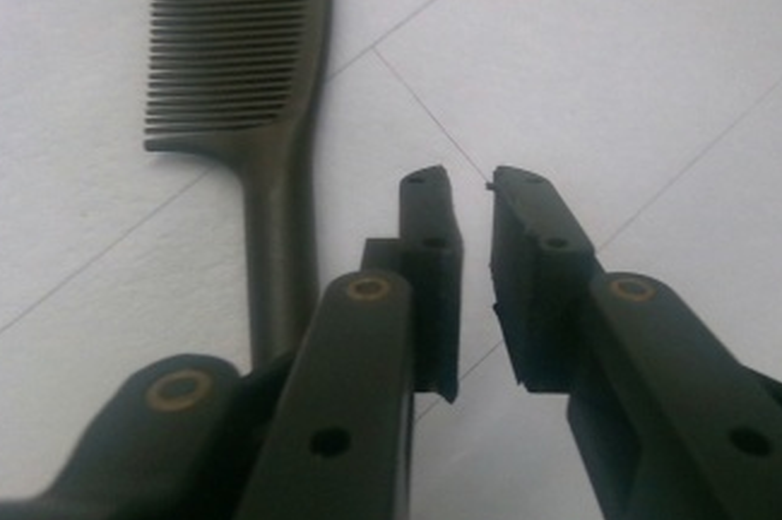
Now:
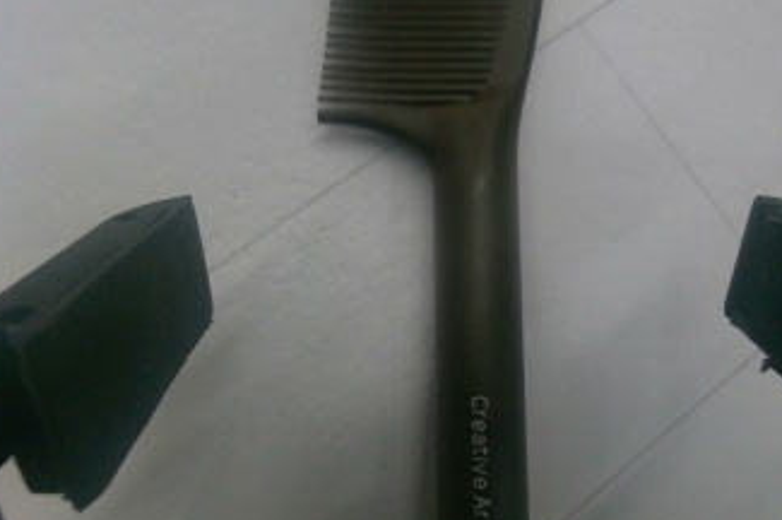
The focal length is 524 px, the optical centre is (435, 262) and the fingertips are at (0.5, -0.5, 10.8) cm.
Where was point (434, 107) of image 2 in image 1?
[241, 130]
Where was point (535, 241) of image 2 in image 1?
[339, 233]
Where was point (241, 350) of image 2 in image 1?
[98, 341]
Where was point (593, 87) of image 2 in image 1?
[385, 101]
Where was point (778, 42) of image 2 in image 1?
[546, 50]
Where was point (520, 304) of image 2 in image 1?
[318, 284]
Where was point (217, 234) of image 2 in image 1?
[73, 248]
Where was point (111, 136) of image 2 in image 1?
out of view
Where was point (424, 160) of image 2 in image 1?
[236, 176]
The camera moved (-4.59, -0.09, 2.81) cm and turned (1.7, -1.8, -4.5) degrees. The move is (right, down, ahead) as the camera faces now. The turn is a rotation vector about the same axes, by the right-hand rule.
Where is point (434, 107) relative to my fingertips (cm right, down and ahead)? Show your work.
Same point in image 1: (241, 130)
Lens distortion: small
Corrected for the turn = (241, 130) rotated by (-1.7, 1.8, 4.5) degrees = (271, 134)
Shift in x = 271 - 434 = -163 px
Pixels from centre = 271 - 435 = -164 px
Depth = (focal length × move right - pixels from centre × move ahead) / shift = (524 × (-4.59) - (-164) × 2.81) / (-163) = (-2405.16 - (-460.84)) / (-163) = -1944.32 / (-163) = 11.9 cm
Right of the camera = (x - centre x) × depth / focal length = (434 - 435) × 11.9 / 524 = 0.0 cm
Down from the camera = (y - centre y) × depth / focal length = (107 - 262) × 11.9 / 524 = -3.5 cm
Offset = (right, down, depth) - fingertips = (0.0, -3.5, 11.9) - (0.5, -0.5, 10.8) = (-0.5, -3.0, 1.1) cm
Would closing now pinch that exact spot? no
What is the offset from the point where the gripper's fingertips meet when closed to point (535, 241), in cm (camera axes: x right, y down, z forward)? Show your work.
Same point in image 1: (339, 233)
Lens distortion: small
Corrected for the turn = (339, 233) rotated by (-1.7, 1.8, 4.5) degrees = (358, 242)
Shift in x = 358 - 535 = -177 px
Pixels from centre = 358 - 435 = -77 px
Depth = (focal length × move right - pixels from centre × move ahead) / shift = (524 × (-4.59) - (-77) × 2.81) / (-177) = (-2405.16 - (-216.37)) / (-177) = -2188.79 / (-177) = 12.4 cm
Right of the camera = (x - centre x) × depth / focal length = (535 - 435) × 12.4 / 524 = 2.4 cm
Down from the camera = (y - centre y) × depth / focal length = (241 - 262) × 12.4 / 524 = -0.5 cm
Offset = (right, down, depth) - fingertips = (2.4, -0.5, 12.4) - (0.5, -0.5, 10.8) = (1.9, 0.0, 1.6) cm
Would closing now pinch that exact spot? no
